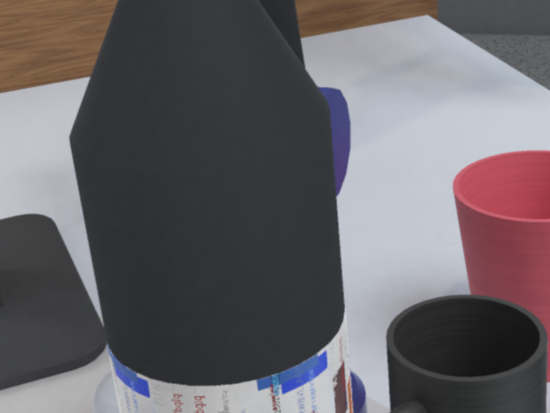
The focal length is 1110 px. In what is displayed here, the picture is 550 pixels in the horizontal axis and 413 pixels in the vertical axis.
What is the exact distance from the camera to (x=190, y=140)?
1.098 ft

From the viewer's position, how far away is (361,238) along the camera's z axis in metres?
0.785

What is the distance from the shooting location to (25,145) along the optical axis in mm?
1004

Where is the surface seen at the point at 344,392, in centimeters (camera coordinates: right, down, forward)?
(2.5, 6.7, 40.4)

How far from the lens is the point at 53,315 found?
2.312ft

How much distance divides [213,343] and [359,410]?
21.0cm

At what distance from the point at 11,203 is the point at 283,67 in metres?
0.583

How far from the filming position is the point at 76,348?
66.8 centimetres

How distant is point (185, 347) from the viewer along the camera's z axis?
36.3 centimetres

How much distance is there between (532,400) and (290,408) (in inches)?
5.04

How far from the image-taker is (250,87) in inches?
13.38

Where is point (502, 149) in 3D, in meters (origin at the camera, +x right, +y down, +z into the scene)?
(0.183, -0.046, 0.899)

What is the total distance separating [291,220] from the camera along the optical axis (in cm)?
35.3

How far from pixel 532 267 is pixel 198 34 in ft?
0.968

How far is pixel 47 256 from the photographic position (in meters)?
0.779

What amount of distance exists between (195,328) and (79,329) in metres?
0.343

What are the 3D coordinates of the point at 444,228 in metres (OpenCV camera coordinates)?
(0.119, 0.015, 0.786)
